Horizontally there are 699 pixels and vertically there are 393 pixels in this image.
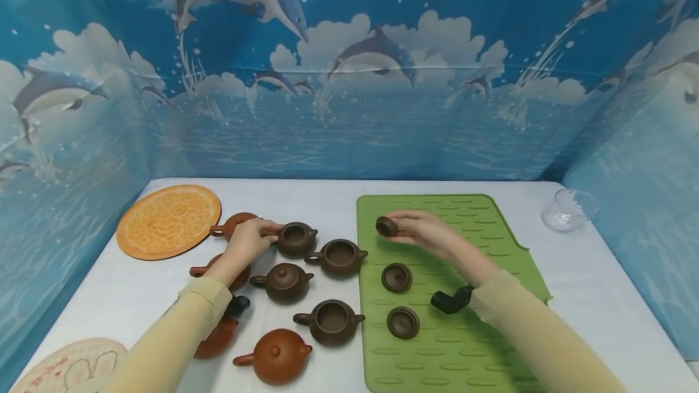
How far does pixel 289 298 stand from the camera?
1.672 feet

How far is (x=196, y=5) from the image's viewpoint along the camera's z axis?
394 mm

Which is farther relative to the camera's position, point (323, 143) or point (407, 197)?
point (407, 197)

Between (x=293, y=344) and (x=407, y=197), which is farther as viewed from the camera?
(x=407, y=197)

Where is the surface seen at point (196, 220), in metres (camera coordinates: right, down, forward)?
(-0.335, 0.058, 0.642)

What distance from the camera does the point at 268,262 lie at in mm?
584

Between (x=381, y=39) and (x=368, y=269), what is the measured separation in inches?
17.06

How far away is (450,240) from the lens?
45.1cm

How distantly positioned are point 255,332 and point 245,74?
0.49 m

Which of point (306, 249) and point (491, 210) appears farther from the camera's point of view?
point (491, 210)

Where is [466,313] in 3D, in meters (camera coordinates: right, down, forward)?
(0.191, 0.213, 0.509)

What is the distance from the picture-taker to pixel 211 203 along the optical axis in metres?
0.67

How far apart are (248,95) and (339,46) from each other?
0.639 ft

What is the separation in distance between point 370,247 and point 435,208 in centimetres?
17.5

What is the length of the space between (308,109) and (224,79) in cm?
16.0

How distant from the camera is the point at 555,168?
2.499ft

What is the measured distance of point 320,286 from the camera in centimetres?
55.4

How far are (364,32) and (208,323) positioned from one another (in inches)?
19.86

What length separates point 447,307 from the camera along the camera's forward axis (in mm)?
459

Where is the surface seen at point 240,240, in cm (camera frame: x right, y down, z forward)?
(-17.6, 8.0, 47.7)

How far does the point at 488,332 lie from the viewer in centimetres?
49.3

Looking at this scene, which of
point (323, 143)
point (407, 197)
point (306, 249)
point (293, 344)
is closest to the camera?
point (293, 344)

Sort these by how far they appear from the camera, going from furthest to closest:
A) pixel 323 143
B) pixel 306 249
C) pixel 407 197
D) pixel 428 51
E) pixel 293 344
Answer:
pixel 407 197
pixel 323 143
pixel 306 249
pixel 428 51
pixel 293 344
